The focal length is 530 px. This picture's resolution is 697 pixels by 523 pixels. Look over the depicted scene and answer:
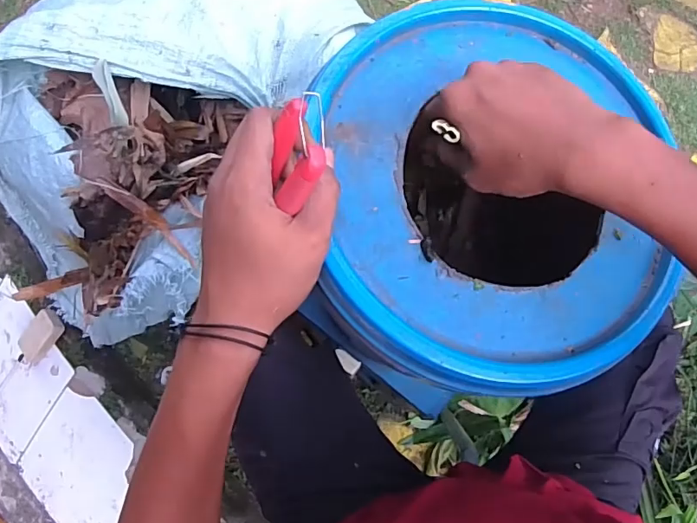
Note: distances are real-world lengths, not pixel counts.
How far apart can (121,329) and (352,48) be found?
0.473m

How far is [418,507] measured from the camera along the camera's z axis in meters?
0.418

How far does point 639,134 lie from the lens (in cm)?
25.5

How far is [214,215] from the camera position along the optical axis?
0.314m

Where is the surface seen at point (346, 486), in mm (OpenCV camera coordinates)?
(-7, 245, 547)

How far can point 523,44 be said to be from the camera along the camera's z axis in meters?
0.397

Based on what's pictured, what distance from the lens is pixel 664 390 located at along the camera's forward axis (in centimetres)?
55.1

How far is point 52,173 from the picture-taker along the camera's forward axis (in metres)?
0.600

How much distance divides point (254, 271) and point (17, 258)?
3.467 ft

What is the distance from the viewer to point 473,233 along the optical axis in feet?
2.130

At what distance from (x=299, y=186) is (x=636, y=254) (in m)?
0.255

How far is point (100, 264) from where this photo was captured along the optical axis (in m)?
0.625

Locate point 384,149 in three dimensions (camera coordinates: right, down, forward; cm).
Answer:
(2.4, -7.8, 36.5)

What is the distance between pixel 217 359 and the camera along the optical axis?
0.300 meters

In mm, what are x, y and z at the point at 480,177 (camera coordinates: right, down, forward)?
(81, -53, 323)
